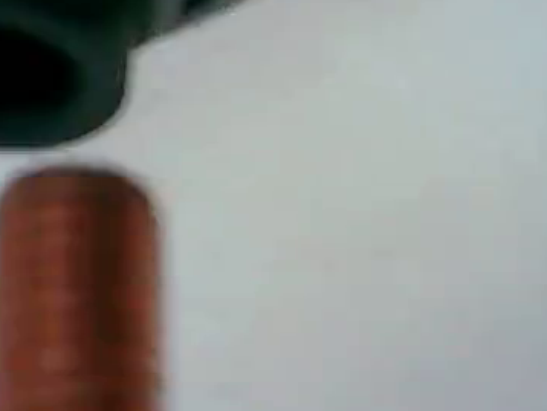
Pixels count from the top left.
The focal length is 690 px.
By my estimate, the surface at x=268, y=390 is 23 cm from the camera.
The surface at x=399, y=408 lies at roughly 23 cm from the camera.
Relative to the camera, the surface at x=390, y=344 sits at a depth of 25 cm.
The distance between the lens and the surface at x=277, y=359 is 24 cm.
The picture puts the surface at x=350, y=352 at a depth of 25 cm.
